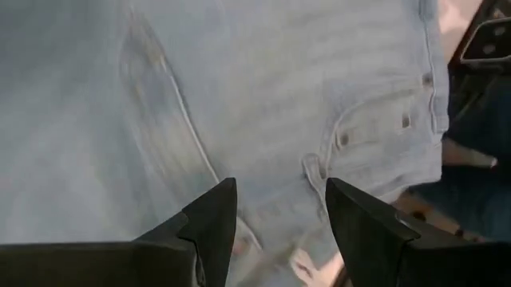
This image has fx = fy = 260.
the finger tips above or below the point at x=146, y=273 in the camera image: above
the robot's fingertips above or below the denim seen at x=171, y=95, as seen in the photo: below
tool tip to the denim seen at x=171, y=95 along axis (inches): 3.7
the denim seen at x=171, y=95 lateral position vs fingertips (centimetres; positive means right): -7.4
